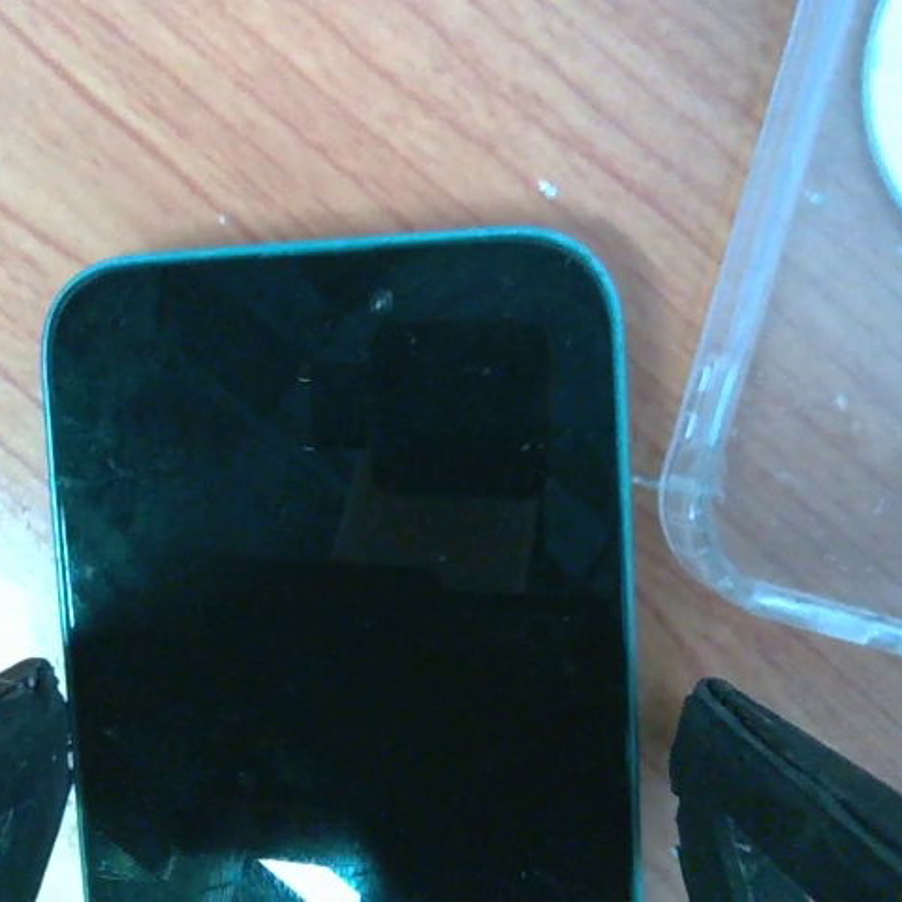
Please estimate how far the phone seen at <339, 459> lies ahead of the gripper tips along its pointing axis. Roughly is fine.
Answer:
Approx. 0.01 m.
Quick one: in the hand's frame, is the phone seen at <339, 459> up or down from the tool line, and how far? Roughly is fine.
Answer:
Up 0.03 m.
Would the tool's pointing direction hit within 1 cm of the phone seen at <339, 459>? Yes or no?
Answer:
No
